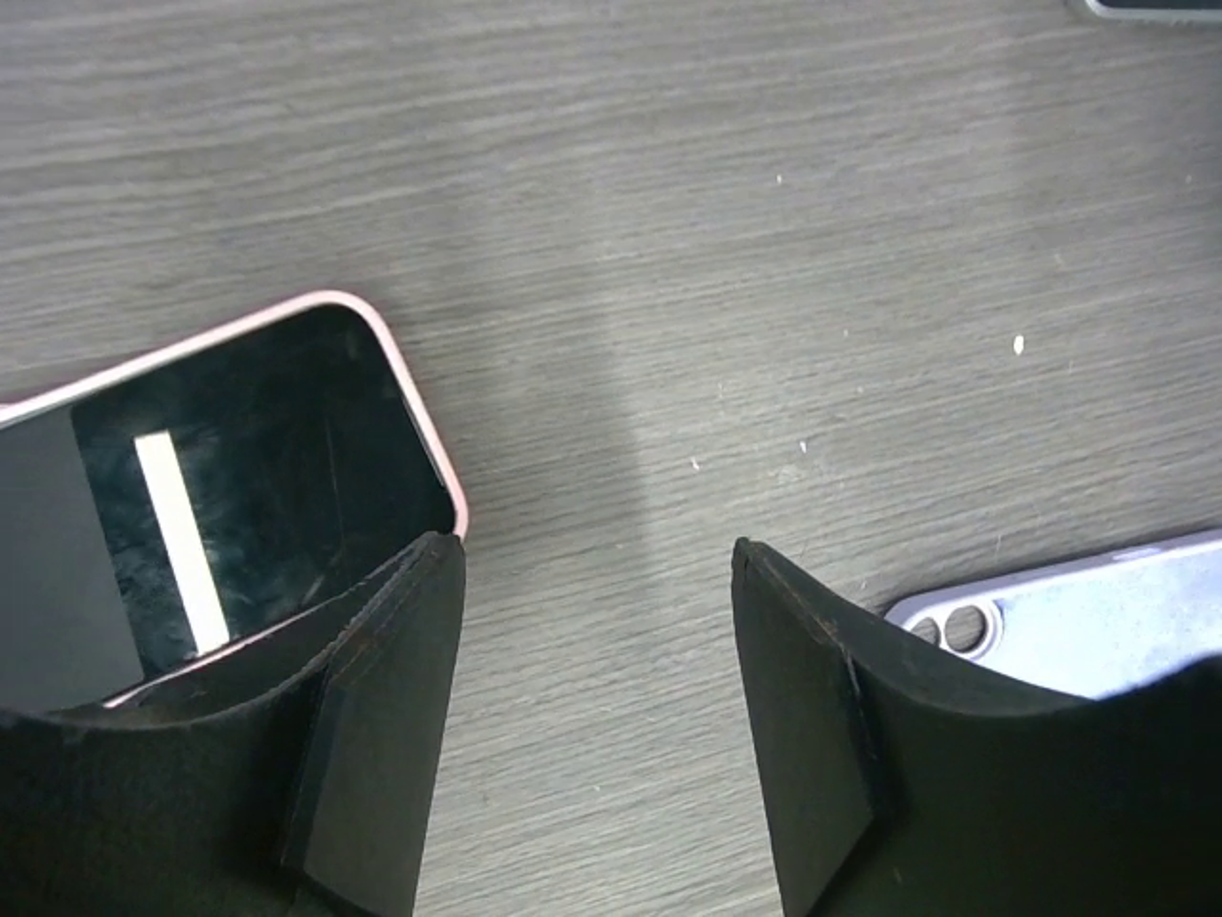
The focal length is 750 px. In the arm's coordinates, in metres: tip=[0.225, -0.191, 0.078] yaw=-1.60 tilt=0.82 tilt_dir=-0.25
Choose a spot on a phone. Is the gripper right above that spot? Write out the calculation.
Phone: at (214, 486)
Going straight down, the gripper lands at: (548, 508)
Error right in the image ≈ -0.083 m
Error up in the image ≈ 0.011 m
Image right, in the arm's axes = (cos(yaw), sin(yaw)) = (cos(-1.60), sin(-1.60)) = (-0.029, -1.000)
Image up, in the arm's axes = (-sin(yaw), cos(yaw)) = (1.000, -0.029)
Move = error right * image right + error up * image up = -0.083 * (-0.029, -1.000) + 0.011 * (1.000, -0.029) = (0.013, 0.083) m
Goal = tip + move = (0.225, -0.191) + (0.013, 0.083) = (0.238, -0.108) m
Distance to move = sqrt(0.013^2 + 0.083^2) = 0.084 m
Lined up (within 0.02 m)? 0.084 >= 0.02, so no
